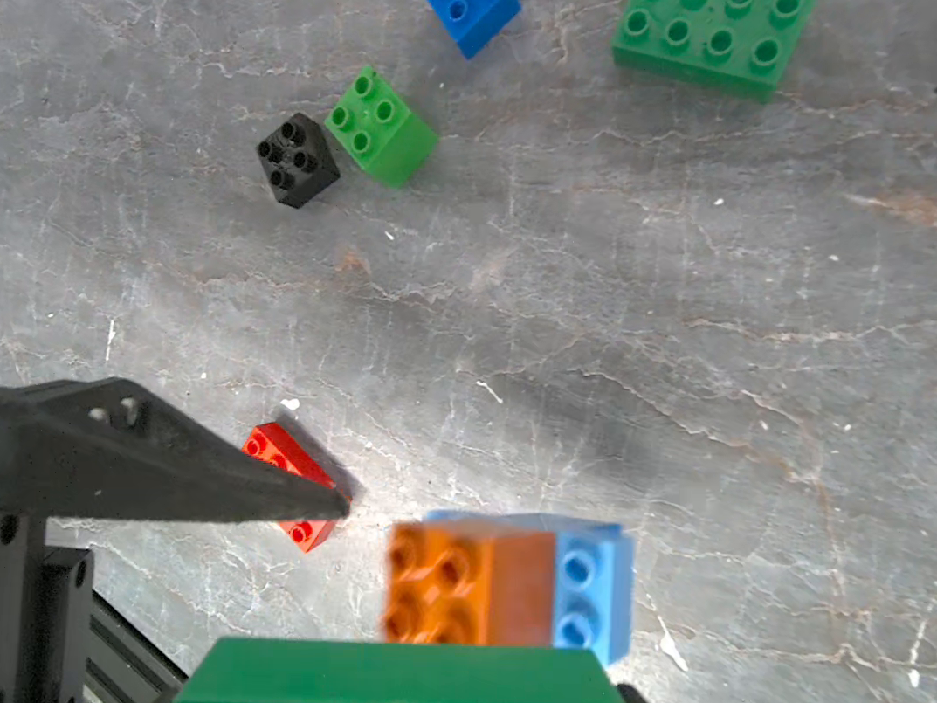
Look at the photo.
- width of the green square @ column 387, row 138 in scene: 0.03m
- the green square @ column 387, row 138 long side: 0.05m
